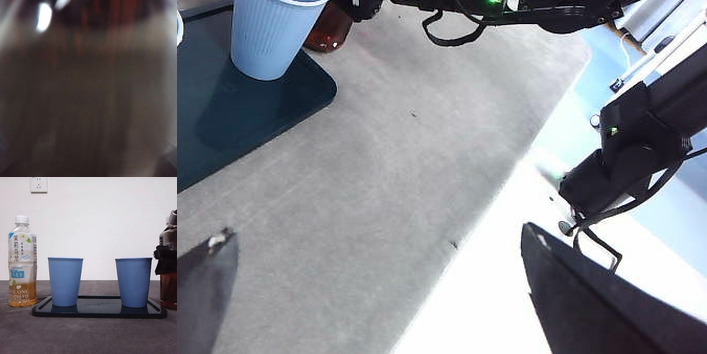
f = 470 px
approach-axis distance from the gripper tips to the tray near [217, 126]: 11.0 inches
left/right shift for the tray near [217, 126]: left 5.6 inches
